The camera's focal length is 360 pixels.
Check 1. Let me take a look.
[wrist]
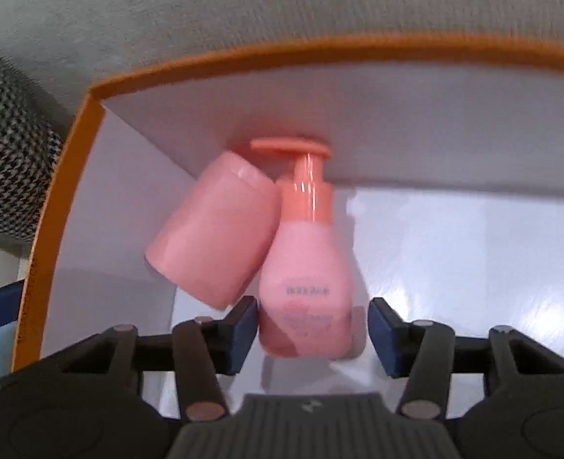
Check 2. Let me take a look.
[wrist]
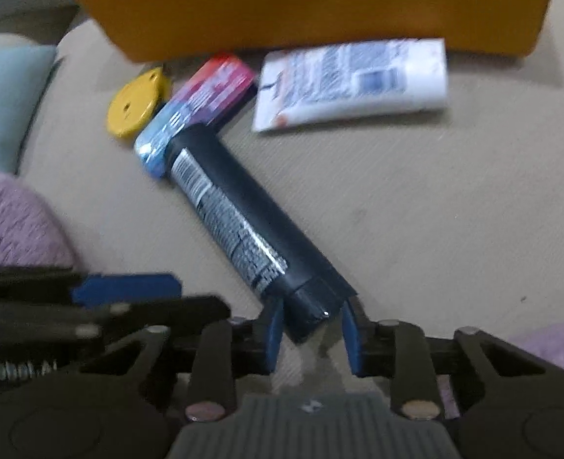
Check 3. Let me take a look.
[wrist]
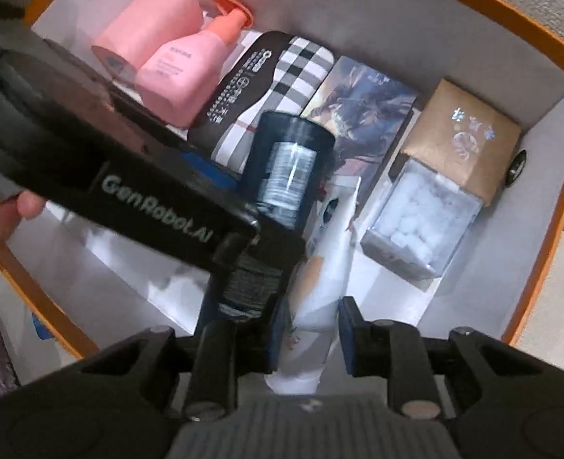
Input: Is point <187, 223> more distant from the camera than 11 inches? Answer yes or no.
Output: no
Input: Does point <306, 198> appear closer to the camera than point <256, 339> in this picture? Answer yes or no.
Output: no
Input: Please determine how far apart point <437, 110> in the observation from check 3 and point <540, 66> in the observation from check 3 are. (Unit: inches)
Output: About 2.3 inches apart.
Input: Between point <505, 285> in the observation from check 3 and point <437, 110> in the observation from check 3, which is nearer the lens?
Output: Point <505, 285> in the observation from check 3 is closer to the camera.
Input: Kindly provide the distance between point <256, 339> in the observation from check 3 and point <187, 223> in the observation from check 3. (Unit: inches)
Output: The distance is about 1.6 inches.
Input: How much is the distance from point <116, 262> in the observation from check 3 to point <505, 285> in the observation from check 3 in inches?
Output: Approximately 8.2 inches.
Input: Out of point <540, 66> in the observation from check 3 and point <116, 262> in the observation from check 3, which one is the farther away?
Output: The more distant is point <116, 262> in the observation from check 3.
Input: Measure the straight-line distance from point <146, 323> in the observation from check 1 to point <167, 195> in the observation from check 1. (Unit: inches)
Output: The distance is about 3.1 inches.
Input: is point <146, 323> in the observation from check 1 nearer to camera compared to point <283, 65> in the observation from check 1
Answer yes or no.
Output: no
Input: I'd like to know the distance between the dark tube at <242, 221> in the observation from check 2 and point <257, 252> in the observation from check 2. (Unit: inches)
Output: Approximately 0.7 inches.
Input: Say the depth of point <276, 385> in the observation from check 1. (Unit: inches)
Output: Somewhere near 7.9 inches.
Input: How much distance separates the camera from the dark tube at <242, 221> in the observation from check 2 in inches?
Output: Roughly 7.1 inches.
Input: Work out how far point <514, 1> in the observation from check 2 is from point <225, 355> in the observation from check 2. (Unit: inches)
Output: 8.1 inches or so.
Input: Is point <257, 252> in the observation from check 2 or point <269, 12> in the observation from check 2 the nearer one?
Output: I'd say point <257, 252> in the observation from check 2.
